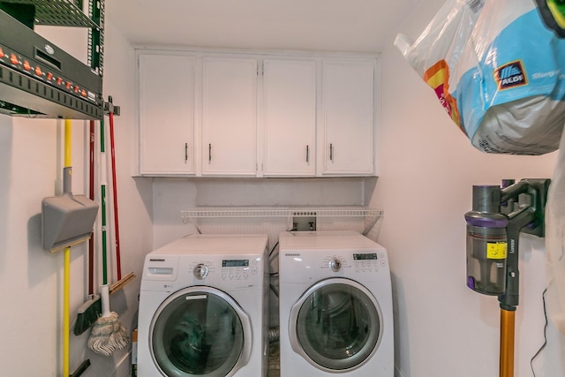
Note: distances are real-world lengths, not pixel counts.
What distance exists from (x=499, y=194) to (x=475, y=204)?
59 millimetres

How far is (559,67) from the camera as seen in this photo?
0.41m

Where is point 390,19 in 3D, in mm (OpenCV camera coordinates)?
(679, -1058, 1508)

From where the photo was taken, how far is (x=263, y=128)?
6.06 ft

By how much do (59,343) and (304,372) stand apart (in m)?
1.23

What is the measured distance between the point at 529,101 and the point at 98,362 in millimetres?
2142

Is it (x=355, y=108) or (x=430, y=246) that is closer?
(x=430, y=246)

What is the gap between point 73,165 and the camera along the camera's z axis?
4.00 feet

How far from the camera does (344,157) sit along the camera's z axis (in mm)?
1913

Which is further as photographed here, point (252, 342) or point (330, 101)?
point (330, 101)

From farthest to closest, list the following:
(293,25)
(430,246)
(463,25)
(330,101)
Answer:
(330,101) > (293,25) > (430,246) > (463,25)

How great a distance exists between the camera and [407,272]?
58.6 inches

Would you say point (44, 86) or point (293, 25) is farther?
point (293, 25)

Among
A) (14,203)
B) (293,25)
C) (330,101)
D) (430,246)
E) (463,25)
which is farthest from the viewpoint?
(330,101)

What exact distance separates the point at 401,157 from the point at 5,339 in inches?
82.2

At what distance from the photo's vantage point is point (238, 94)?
5.95 ft

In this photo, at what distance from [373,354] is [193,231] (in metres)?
1.63

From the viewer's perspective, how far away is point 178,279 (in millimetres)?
1344

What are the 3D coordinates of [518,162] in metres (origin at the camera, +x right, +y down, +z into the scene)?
(0.82, -0.09, 0.83)

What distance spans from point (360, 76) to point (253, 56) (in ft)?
2.76

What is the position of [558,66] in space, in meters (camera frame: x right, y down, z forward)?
(0.47, -0.21, 0.41)

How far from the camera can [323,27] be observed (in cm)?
158

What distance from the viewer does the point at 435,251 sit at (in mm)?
1236
